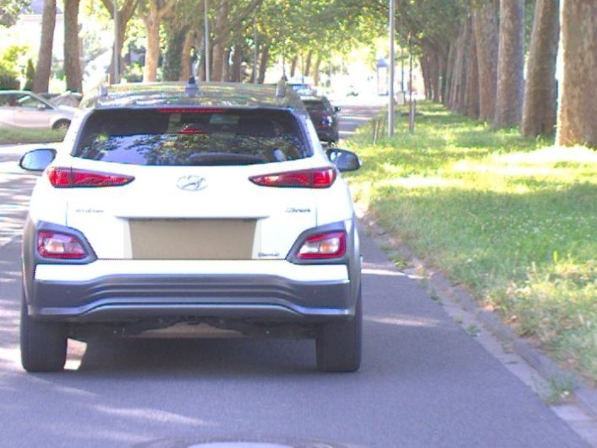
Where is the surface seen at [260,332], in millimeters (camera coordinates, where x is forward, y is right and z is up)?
(14996, -196, -550)

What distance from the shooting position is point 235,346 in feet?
50.7

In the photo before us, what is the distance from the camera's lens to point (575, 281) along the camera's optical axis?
20.6m

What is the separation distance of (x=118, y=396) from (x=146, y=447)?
213 centimetres

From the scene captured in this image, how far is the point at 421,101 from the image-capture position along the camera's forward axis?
72946 millimetres

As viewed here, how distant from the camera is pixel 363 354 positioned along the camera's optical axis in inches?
593

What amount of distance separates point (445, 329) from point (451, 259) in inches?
227

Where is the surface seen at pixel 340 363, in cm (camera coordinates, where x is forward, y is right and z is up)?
(1510, 21, -71)

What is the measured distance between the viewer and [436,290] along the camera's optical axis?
2204cm

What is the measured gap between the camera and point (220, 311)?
14.6 m

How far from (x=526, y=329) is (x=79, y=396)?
4.46 metres

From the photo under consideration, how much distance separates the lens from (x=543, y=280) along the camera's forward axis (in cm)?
2083

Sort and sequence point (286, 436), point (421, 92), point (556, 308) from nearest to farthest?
point (286, 436), point (556, 308), point (421, 92)

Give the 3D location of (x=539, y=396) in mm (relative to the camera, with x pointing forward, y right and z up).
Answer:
(14755, 1203, -856)

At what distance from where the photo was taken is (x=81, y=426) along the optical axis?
13.4m

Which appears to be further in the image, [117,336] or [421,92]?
[421,92]

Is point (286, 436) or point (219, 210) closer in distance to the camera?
point (286, 436)

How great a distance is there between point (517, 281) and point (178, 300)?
6.28 meters

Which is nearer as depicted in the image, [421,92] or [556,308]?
[556,308]

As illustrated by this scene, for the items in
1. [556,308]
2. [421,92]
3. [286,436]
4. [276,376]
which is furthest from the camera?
[421,92]

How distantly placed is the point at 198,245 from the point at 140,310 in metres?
0.43

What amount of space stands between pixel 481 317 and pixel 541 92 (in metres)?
59.2

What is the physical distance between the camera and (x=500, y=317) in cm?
1954
